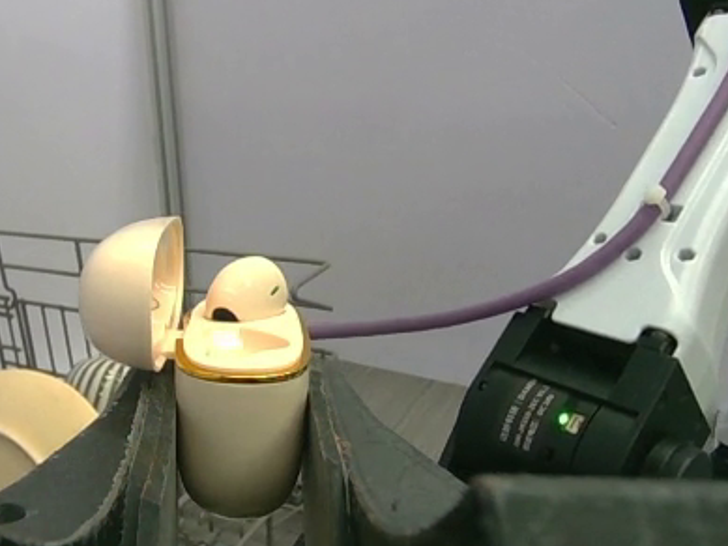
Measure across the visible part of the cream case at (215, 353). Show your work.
Physical size ≈ 5.3 cm
Opposite edges: (133, 225), (296, 478)
Apparent size = √((296 - 133)² + (478 - 225)²) = 301 px
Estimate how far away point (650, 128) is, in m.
0.729
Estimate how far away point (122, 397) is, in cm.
11.8
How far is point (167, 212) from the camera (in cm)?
109.4
